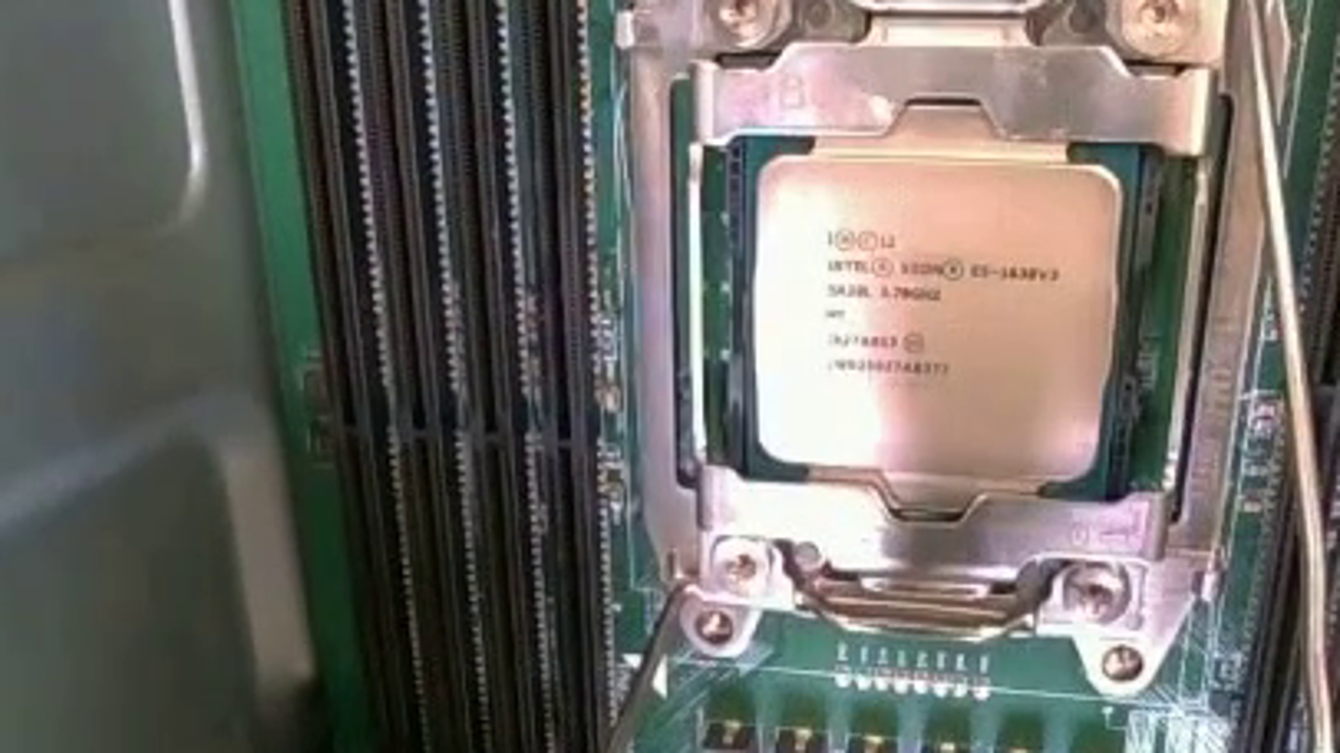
- If the camera had to face the cpu squarely, which way would it rotate, left or right?
= right
- Sweeping your eyes across this photo in one direction, from which side, left or right, should you start so that the socket is seen before the cpu?
= left
